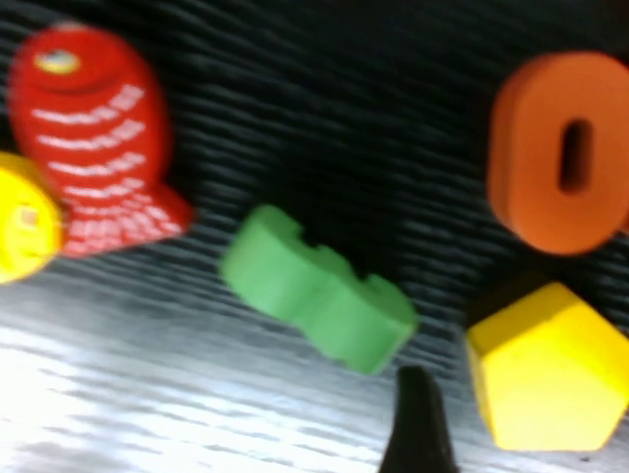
What's the distance from my viewpoint to the surface at <60, 306>? Reply in plain English. -> Along the camera's viewing axis, the surface at <60, 306> is 15.2 cm out.
From this vantage point, how far off is the surface at <392, 105>? Reply in plain English. -> The estimated depth of the surface at <392, 105> from the camera is 14.0 cm.
Find the real distance, not the image one, between the surface at <246, 363> and the surface at <392, 105>. Reply in plain English. -> As the crow flies, the surface at <246, 363> to the surface at <392, 105> is 7.6 cm.
Using depth, how far is the surface at <136, 35> from the surface at <434, 314>? Reply in plain English. -> The estimated distance from the surface at <434, 314> to the surface at <136, 35> is 9.7 cm.
